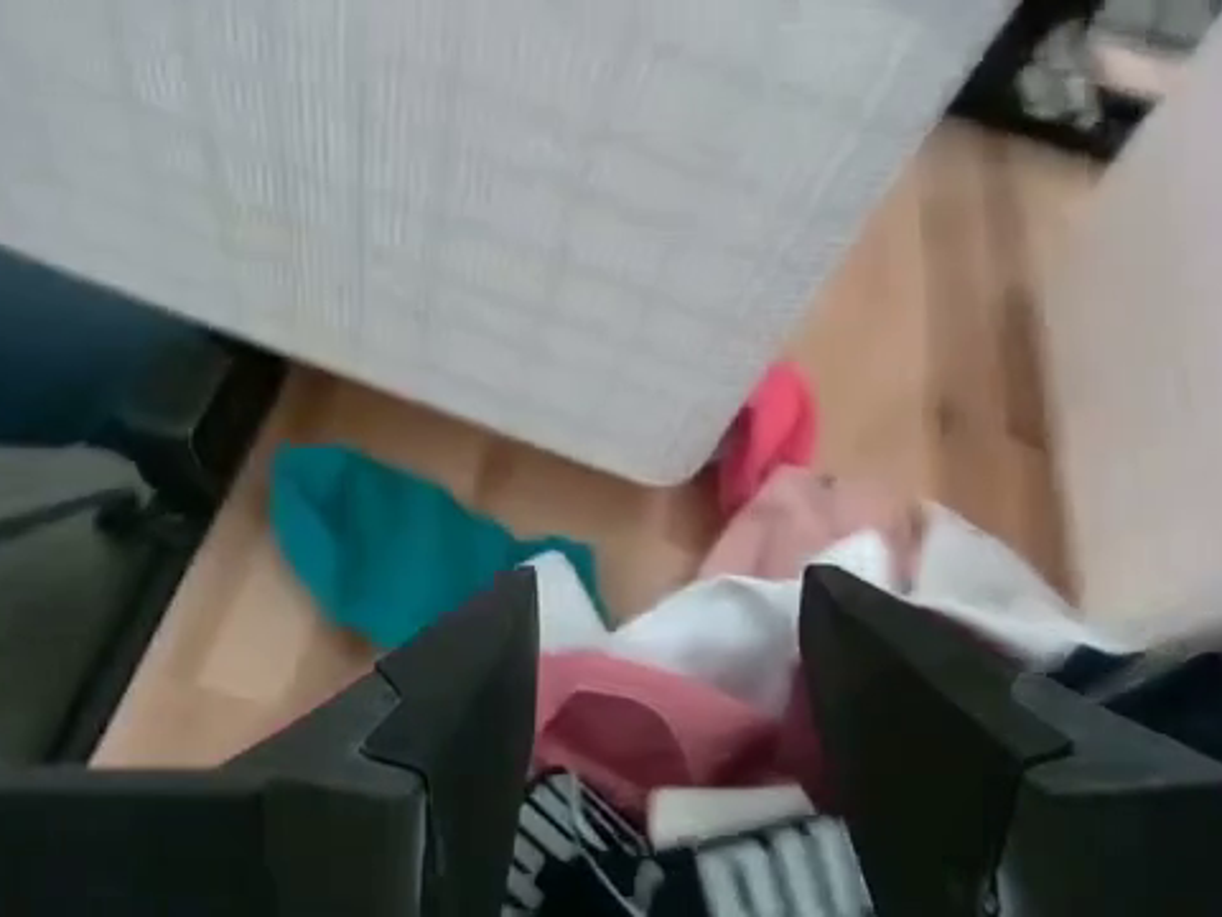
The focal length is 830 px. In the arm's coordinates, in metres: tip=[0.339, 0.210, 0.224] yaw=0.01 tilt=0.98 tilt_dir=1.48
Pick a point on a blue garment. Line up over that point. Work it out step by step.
Blue garment: pixel (390, 551)
Where the gripper would land: (540, 831)
Gap right in the picture ≈ -0.058 m
Gap up in the picture ≈ 0.111 m
Picture right, in the arm's axes = (cos(yaw), sin(yaw)) = (cos(0.01), sin(0.01)) = (1.000, 0.010)
Picture up, in the arm's axes = (-sin(yaw), cos(yaw)) = (-0.010, 1.000)
Move = gap right × picture right + gap up × picture up = -0.058 × (1.000, 0.010) + 0.111 × (-0.010, 1.000) = (-0.059, 0.110) m
Goal = tip + move = (0.339, 0.210) + (-0.059, 0.110) = (0.280, 0.320) m
Distance to move = √((-0.059)² + 0.110²) = 0.125 m
Already lined up (within 0.02 m)? 0.125 ≥ 0.02, so no
